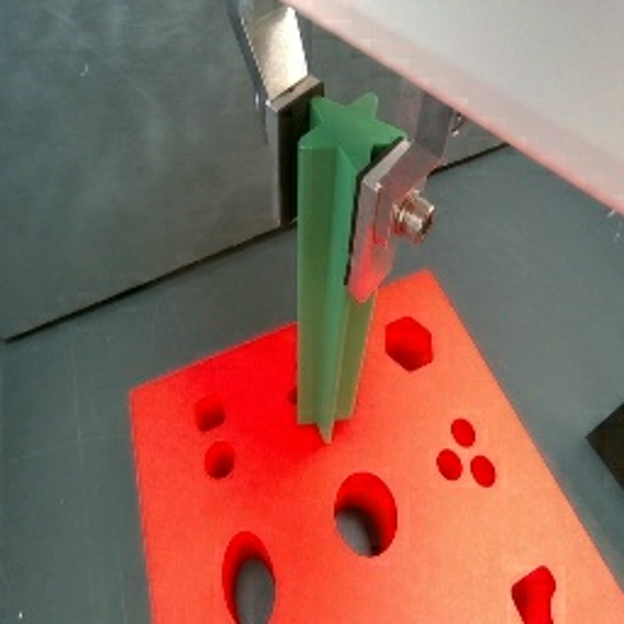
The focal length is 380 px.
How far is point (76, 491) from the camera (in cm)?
26.5
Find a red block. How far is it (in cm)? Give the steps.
Location: (461, 505)
Endpoints: (135, 448), (535, 448)
Size in the image = 535 - 135 = 400 px
Real size ≈ 24.4 cm
Depth = focal length × real size / size in the image = 380 × 24.4 / 400 = 23.2 cm
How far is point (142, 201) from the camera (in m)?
0.34
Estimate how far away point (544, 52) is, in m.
0.06
